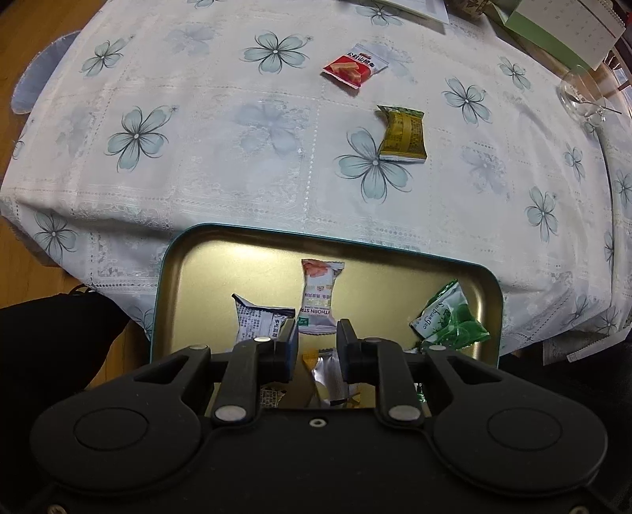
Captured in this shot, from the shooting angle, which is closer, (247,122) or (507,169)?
(247,122)

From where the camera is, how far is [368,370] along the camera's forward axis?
105 mm

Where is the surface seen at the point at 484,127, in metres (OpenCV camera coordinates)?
(0.217, -0.171, 0.313)

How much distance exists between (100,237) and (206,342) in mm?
193

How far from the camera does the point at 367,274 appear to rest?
26.1cm

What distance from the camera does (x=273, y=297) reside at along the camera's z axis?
0.25 m

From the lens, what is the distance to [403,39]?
0.31 meters

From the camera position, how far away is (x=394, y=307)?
0.26 m

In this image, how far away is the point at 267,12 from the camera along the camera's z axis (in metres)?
0.29

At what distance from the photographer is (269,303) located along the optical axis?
246mm

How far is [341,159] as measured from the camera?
27.6 cm

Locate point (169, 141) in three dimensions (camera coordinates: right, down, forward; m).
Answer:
(-0.152, -0.118, 0.253)

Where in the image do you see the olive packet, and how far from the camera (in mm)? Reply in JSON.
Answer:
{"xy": [402, 132], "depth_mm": 263}

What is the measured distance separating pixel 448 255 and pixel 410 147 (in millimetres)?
116

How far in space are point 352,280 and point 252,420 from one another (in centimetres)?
20.6

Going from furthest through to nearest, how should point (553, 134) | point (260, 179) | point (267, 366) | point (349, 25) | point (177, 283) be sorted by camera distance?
1. point (553, 134)
2. point (349, 25)
3. point (260, 179)
4. point (177, 283)
5. point (267, 366)

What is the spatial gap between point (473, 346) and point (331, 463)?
27.5 cm
